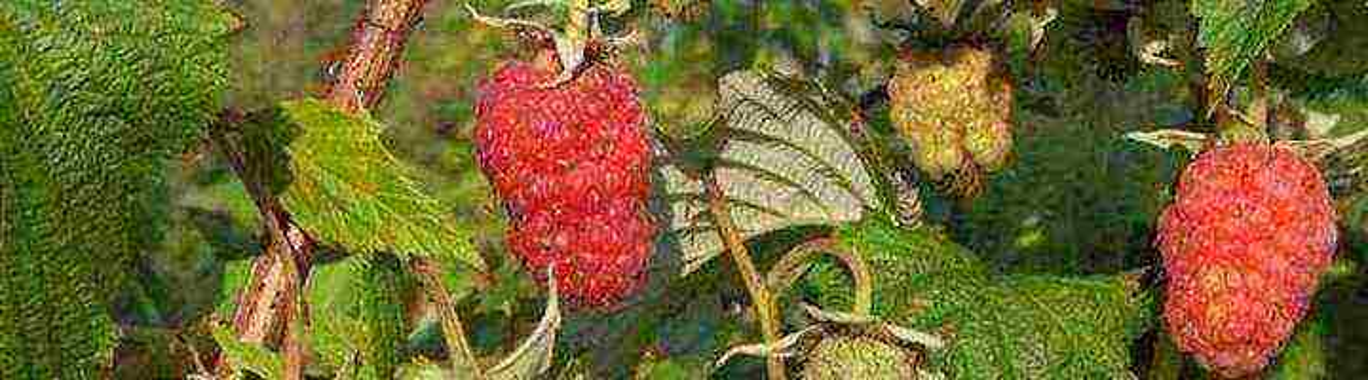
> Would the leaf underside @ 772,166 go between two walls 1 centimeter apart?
nope
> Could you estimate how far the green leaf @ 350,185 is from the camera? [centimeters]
about 40 centimeters
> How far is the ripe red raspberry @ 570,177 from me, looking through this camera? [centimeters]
about 38 centimeters
